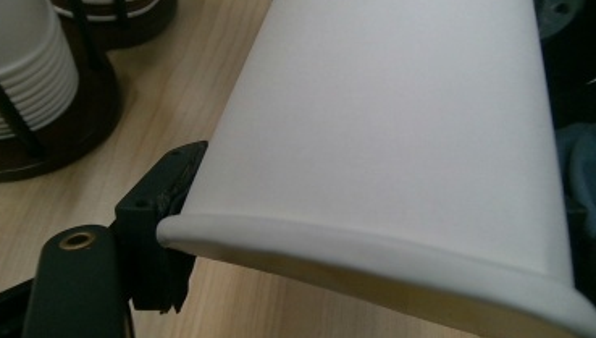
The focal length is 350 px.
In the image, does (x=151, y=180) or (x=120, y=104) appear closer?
(x=151, y=180)

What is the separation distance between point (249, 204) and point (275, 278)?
14.4 cm

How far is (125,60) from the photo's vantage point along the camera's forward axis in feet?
0.76

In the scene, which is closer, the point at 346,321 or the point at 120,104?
the point at 346,321

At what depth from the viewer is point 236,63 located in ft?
0.85

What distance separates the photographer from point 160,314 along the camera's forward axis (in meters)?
0.17

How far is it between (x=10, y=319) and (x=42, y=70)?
0.464 ft

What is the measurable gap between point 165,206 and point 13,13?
131 mm

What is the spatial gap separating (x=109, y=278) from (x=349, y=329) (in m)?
0.16

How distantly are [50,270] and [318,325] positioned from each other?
156 mm

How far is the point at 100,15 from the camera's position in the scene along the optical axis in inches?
8.63

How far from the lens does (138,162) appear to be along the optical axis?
0.20 m

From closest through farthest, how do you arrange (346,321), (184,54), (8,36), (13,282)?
(8,36) → (13,282) → (346,321) → (184,54)

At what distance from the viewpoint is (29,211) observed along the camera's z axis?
0.580 ft

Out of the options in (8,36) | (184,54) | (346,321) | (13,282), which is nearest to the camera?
(8,36)

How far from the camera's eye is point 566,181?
0.796ft

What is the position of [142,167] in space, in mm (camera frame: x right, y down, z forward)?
(-91, -1, 204)

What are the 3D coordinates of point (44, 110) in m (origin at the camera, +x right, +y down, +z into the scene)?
(-0.131, -0.030, 0.177)

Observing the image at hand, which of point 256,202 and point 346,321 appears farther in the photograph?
point 346,321

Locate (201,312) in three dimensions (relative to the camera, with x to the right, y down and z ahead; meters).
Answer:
(-0.049, 0.073, 0.178)

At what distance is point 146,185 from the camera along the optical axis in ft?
0.26

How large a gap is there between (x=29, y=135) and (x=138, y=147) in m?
0.06

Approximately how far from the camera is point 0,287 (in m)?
0.16
